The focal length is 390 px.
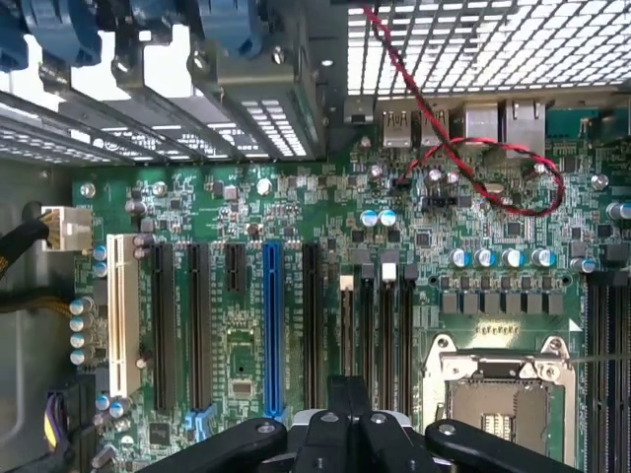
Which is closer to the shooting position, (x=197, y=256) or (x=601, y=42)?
(x=601, y=42)

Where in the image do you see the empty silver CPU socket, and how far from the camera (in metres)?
(503, 395), 0.199 metres

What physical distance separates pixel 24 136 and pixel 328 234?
139 mm

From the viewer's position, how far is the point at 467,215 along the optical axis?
20.1cm

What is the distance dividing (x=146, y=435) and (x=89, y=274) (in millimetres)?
97

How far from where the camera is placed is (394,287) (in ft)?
0.664

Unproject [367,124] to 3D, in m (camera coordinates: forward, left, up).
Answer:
(0.200, -0.027, 0.060)

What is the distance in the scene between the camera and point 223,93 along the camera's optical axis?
0.104 metres

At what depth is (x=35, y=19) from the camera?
3.43 inches

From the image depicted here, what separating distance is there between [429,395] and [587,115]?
0.159 meters

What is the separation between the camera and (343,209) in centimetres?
20.6

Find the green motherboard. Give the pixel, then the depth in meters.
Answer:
(246, 297), 0.212 meters

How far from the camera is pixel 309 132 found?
0.497 ft

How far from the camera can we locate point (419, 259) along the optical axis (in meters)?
0.203

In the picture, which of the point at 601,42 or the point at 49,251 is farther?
the point at 49,251

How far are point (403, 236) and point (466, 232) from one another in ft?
0.107

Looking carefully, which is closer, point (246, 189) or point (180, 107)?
point (180, 107)

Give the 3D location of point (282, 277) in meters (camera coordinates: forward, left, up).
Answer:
(0.205, 0.017, -0.019)

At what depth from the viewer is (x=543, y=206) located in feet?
0.647
